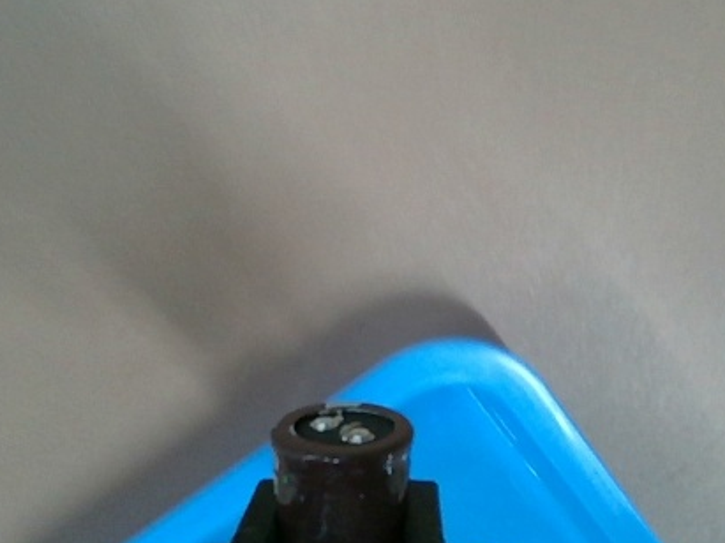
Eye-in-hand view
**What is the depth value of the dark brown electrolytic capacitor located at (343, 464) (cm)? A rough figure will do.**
13 cm

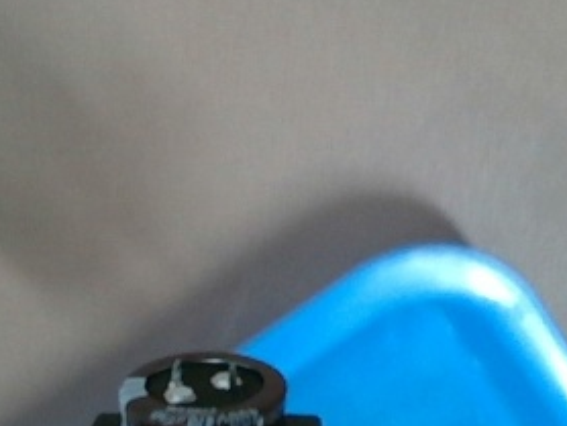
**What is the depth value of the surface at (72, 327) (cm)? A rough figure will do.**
24 cm

